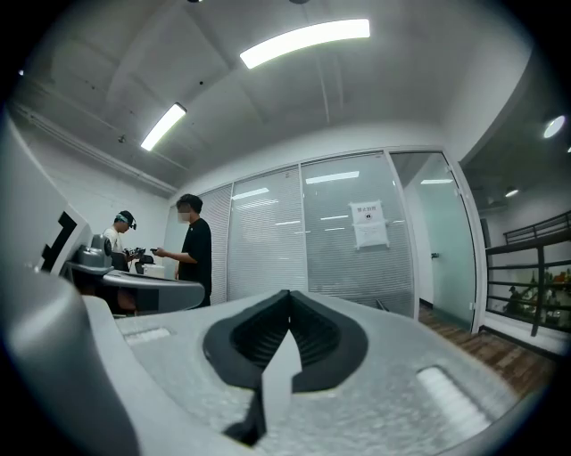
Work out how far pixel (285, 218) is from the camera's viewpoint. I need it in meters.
about 1.676 m

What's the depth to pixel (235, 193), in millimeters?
about 2082 mm

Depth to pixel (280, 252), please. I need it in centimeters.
about 159.3 cm

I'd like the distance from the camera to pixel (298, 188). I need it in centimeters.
about 171.7 cm

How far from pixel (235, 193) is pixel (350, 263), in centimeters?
about 192.0 cm

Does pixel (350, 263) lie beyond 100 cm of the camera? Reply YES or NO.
YES

